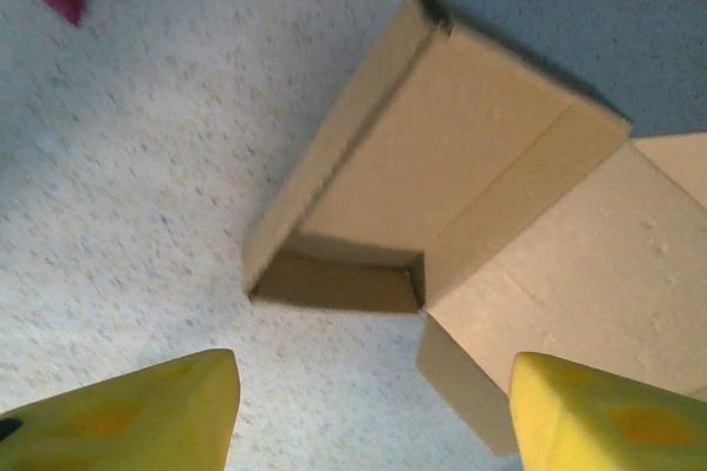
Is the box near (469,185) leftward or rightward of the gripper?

Right.

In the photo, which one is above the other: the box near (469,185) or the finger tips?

The box near (469,185).

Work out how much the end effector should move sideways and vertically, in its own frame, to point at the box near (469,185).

6.5 cm to the right, then 5.7 cm down.

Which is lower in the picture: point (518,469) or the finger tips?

Point (518,469).

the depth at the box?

About 31.5 cm.

